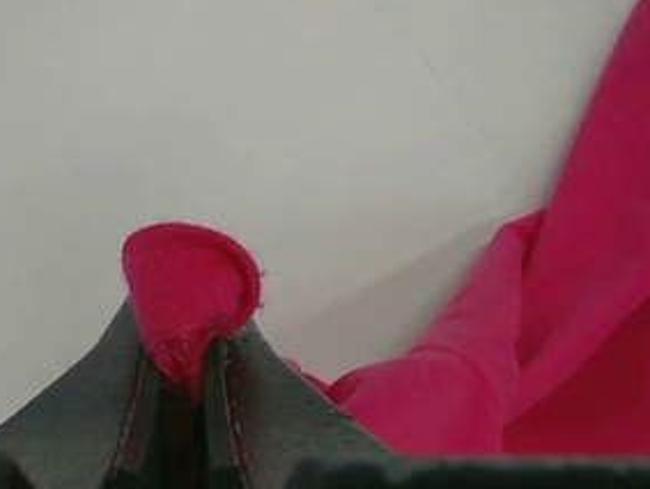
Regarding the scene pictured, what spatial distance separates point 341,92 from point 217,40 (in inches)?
2.81

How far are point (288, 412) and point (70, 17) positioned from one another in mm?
421

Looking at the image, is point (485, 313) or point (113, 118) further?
point (113, 118)

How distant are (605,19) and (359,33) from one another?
11.6 centimetres

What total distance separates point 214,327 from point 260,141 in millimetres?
323

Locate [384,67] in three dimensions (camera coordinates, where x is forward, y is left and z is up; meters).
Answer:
(0.443, -0.028, 0.086)

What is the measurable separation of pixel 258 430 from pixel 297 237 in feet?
1.077

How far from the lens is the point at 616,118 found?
419mm

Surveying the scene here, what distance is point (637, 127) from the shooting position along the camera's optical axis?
0.416m

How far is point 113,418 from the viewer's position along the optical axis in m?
0.085

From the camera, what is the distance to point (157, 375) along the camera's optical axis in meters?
0.101

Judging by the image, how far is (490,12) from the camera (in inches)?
17.74

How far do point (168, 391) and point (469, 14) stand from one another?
14.92 inches

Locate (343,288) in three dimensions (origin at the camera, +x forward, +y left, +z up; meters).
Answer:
(0.402, -0.007, -0.019)

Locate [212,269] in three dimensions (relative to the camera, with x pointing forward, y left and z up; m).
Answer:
(0.120, 0.015, -0.003)

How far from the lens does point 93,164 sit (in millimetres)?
431

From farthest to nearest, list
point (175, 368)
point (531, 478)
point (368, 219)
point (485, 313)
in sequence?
point (368, 219)
point (485, 313)
point (175, 368)
point (531, 478)

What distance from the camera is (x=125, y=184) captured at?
0.426 m

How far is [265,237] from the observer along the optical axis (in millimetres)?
412

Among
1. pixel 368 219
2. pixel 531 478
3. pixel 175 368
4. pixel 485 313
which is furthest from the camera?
pixel 368 219

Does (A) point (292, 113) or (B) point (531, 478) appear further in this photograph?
(A) point (292, 113)

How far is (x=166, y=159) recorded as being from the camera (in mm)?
430

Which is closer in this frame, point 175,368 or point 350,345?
point 175,368
